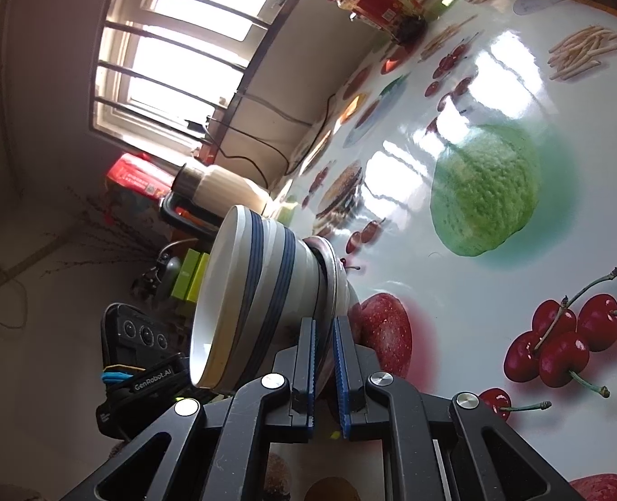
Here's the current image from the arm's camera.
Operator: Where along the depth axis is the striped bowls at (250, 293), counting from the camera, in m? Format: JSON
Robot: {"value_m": 0.112}
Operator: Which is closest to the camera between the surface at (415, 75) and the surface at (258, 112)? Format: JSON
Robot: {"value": "surface at (415, 75)"}
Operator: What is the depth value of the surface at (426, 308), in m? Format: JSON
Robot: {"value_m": 0.129}
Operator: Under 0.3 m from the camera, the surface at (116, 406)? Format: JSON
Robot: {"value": true}
